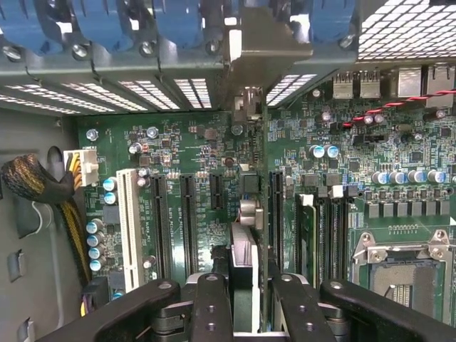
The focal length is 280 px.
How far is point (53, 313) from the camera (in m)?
0.17
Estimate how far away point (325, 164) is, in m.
0.20
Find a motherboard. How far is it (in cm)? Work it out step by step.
Pixel: (361, 204)
Opposite edges: (87, 187), (450, 215)
Size in the image = sqrt((450 - 87)^2 + (215 - 187)^2) = 364 px
True size: about 26.5 cm
Depth = focal length * true size / size in the image = 280 * 26.5 / 364 = 20.4 cm
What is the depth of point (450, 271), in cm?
20.8
